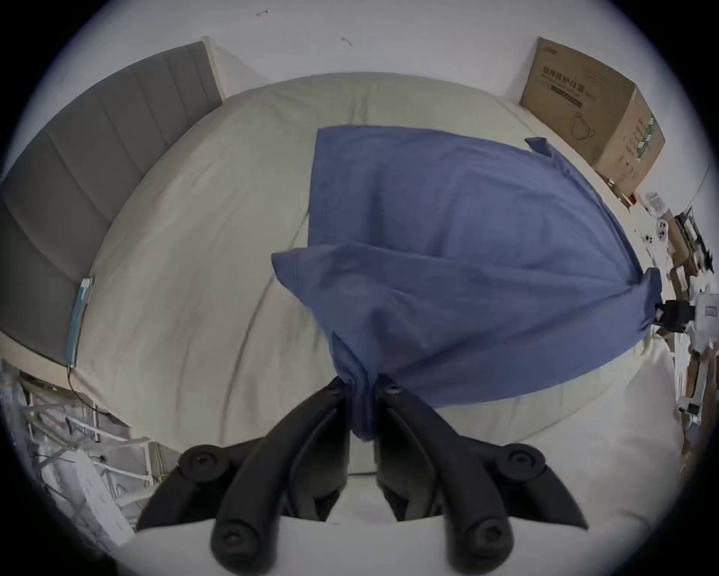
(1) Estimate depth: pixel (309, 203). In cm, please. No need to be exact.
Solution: 20cm
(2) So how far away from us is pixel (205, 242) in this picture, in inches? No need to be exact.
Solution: 7in
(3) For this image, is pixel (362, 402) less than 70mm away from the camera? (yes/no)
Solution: No
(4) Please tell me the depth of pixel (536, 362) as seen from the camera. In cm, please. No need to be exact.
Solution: 13cm
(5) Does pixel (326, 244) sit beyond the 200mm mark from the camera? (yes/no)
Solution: No
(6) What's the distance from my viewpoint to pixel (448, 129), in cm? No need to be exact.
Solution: 30cm
